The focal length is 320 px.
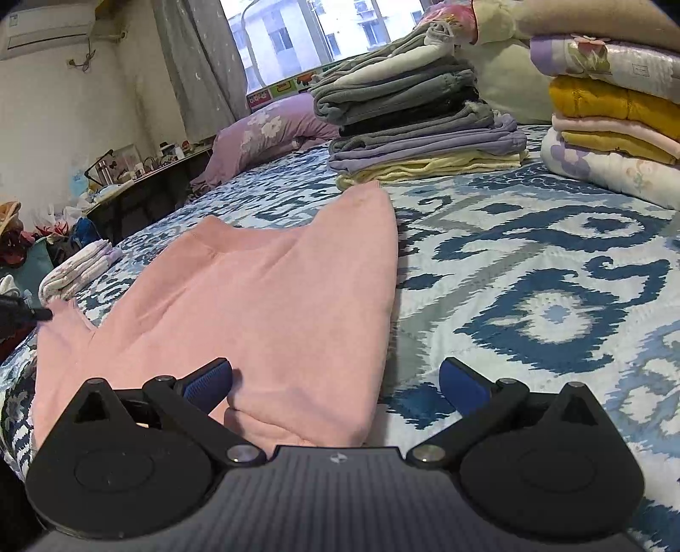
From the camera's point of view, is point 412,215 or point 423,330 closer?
point 423,330

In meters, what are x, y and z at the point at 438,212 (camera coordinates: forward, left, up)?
(0.297, -0.101, 0.074)

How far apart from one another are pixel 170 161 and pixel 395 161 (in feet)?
5.787

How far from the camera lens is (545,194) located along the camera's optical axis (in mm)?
262

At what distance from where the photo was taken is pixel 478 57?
0.577 meters

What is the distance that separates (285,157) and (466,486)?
52.00 inches

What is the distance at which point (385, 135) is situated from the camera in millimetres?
420

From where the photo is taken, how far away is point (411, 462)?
56 mm

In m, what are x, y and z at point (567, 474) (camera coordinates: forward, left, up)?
(0.042, -0.046, -0.037)

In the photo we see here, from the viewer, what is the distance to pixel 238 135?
49.76 inches

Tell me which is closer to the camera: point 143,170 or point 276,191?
point 276,191

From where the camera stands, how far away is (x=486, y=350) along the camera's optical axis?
0.447 ft

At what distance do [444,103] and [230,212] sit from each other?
431 millimetres

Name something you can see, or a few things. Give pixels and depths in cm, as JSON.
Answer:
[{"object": "blue-and-white patterned bedspread", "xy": [531, 263], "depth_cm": 17.6}, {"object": "cluttered low table", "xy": [140, 178], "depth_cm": 134.0}, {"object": "pink sweatshirt", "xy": [272, 306], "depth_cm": 19.4}, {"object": "purple pillow", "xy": [264, 131], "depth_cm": 120.0}]

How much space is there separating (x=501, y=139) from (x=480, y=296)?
300mm

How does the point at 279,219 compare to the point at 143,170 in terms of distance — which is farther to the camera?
the point at 143,170

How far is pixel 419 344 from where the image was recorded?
15.6cm

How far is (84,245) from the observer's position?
1.132 m
